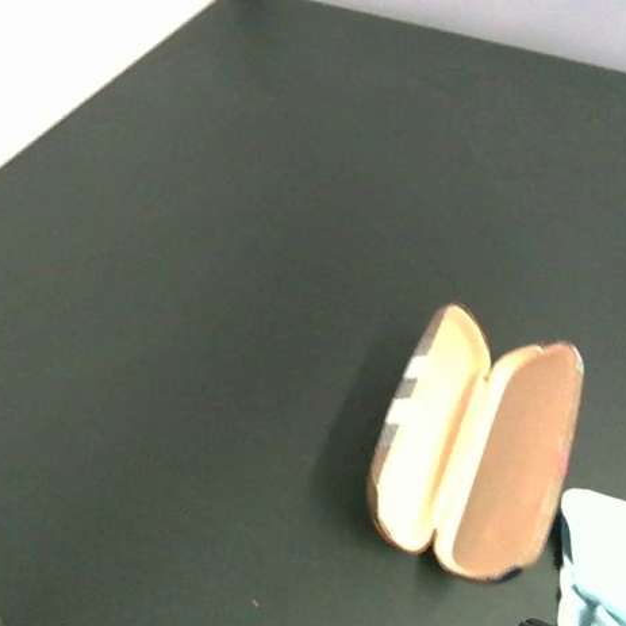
Seen from the camera, the brown case lies at a depth of 35.4 cm.
The breadth of the brown case is about 9.4 cm.
